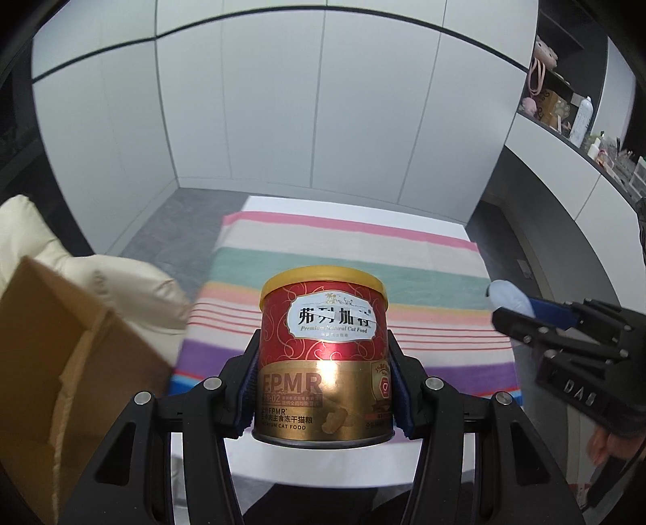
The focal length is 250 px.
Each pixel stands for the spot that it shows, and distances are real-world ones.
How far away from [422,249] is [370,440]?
1.539 feet

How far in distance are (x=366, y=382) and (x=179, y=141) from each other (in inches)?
60.98

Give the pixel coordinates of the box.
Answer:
(48, 363)

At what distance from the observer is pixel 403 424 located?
6.8cm

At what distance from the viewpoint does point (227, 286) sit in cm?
38.2

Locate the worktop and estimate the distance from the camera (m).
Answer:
[363, 464], 0.233 m

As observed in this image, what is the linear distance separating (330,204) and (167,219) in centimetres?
107.4

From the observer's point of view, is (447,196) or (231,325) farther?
(447,196)

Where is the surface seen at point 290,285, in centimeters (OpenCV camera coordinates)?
(-1.1, 0.5, 9.2)

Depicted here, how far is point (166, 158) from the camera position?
1.154 metres

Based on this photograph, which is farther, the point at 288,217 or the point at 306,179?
the point at 306,179

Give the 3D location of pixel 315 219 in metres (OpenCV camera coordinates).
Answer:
(-0.012, -0.110, 0.508)

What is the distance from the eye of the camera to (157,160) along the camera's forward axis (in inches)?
42.66

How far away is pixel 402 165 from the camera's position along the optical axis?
1.064 m

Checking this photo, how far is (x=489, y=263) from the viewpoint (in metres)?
1.144

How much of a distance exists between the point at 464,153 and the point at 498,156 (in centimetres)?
19.1

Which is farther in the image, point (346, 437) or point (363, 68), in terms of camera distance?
point (363, 68)

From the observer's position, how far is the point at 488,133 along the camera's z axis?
81.2 centimetres

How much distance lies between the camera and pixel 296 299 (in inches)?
3.52

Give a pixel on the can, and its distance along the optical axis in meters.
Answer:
[323,355], 0.078 meters
